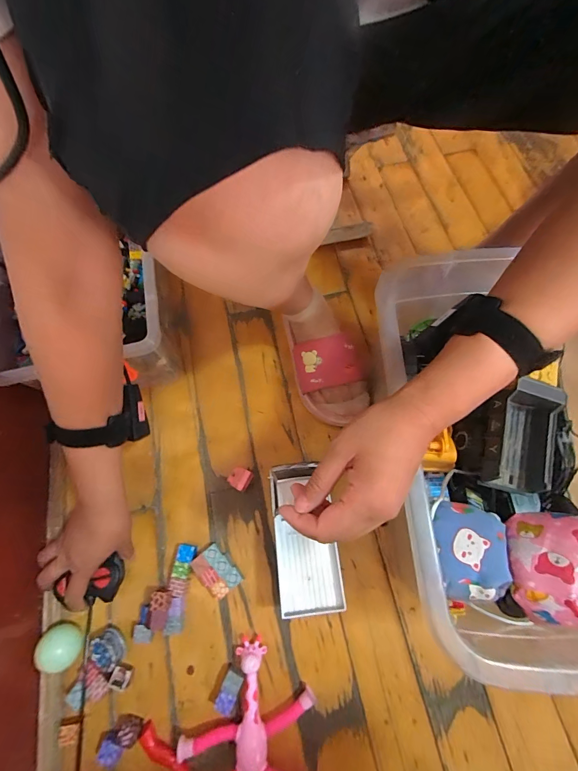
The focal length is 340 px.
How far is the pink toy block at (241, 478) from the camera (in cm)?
50.1
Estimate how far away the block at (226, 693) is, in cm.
41.8
